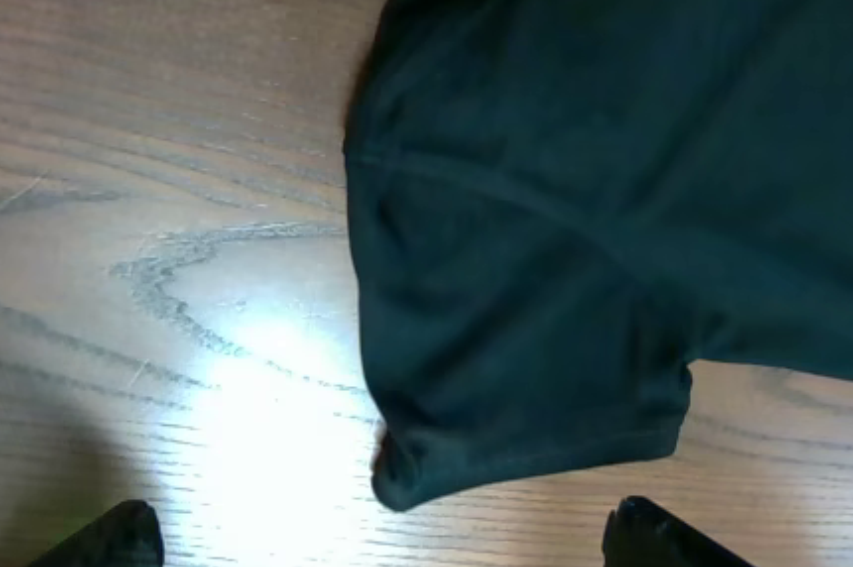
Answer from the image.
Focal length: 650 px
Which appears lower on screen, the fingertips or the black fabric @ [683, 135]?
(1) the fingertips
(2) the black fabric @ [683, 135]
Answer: (1) the fingertips
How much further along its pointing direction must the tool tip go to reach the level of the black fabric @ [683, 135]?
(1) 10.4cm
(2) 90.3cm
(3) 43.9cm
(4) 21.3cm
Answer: (4) 21.3cm
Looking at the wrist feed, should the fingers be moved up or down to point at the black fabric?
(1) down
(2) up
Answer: (2) up
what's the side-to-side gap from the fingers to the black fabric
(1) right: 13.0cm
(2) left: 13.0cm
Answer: (1) right: 13.0cm
